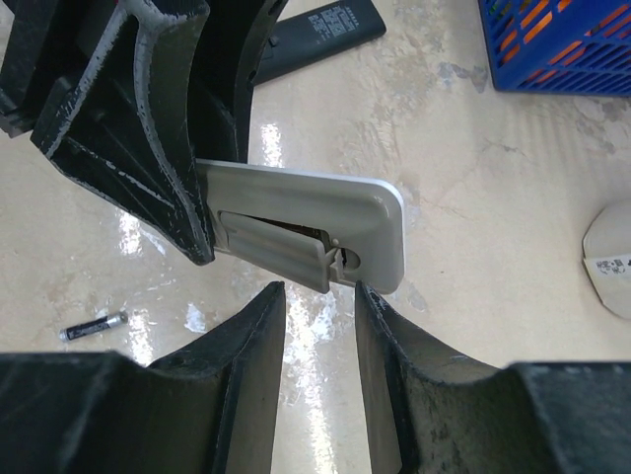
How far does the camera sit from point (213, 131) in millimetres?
170

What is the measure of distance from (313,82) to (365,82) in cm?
5.2

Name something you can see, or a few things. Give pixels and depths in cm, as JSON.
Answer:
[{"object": "slim black remote", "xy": [320, 30], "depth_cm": 35.8}]

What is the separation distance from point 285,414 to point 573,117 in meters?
0.425

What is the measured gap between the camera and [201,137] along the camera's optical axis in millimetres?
174

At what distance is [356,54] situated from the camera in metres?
0.379

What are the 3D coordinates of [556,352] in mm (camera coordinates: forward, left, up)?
(364, -221, -103)

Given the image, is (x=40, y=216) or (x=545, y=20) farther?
(x=545, y=20)

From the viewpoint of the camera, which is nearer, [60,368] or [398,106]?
[60,368]

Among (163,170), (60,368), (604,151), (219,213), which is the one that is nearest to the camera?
(60,368)

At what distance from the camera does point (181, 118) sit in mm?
134

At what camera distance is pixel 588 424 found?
31mm

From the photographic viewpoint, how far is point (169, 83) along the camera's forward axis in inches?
4.62

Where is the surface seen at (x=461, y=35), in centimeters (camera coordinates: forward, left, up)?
(41.0, -14.8, 22.2)

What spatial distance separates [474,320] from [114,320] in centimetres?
30.2

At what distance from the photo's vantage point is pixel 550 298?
0.373 meters

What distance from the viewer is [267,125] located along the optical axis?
34.7 cm

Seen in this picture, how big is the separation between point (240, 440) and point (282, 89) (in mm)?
338
